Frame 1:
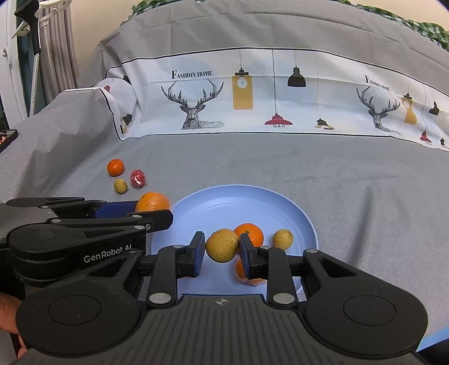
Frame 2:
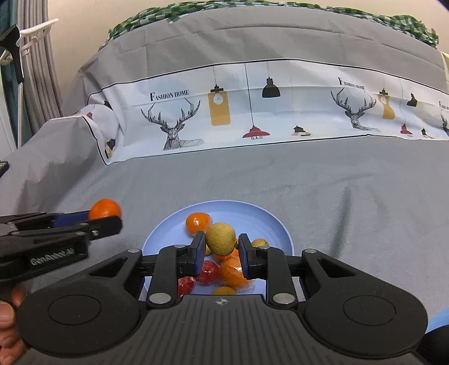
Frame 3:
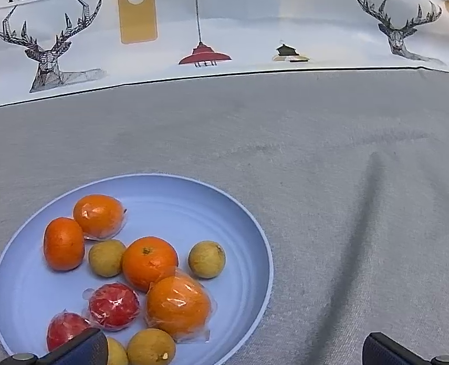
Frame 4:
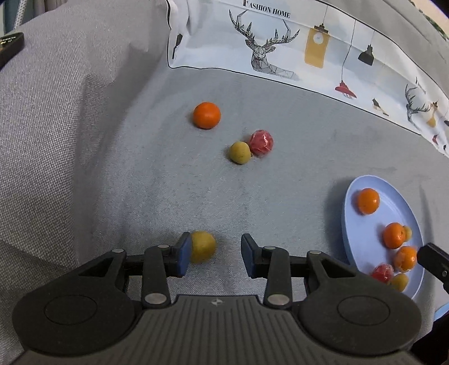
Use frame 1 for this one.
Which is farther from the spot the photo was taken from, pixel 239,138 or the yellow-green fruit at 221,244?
pixel 239,138
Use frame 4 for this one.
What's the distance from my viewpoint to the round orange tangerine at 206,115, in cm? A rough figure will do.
26
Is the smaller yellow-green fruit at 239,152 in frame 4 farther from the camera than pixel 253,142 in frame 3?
No
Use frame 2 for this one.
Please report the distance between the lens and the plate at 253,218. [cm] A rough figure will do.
32
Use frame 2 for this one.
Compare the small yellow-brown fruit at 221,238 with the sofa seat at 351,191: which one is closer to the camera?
small yellow-brown fruit
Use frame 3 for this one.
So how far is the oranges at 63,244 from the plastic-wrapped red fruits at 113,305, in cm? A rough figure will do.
7
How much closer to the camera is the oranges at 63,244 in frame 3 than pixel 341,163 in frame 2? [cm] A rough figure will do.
17
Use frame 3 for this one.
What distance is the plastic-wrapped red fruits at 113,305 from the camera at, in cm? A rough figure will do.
23
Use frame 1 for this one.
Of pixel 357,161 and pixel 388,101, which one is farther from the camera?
pixel 388,101
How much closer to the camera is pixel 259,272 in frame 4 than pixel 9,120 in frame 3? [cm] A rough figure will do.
38
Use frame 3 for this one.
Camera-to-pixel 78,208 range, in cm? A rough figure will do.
29
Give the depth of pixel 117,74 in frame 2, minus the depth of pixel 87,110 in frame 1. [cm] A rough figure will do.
17
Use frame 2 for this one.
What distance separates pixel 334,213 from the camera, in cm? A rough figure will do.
32
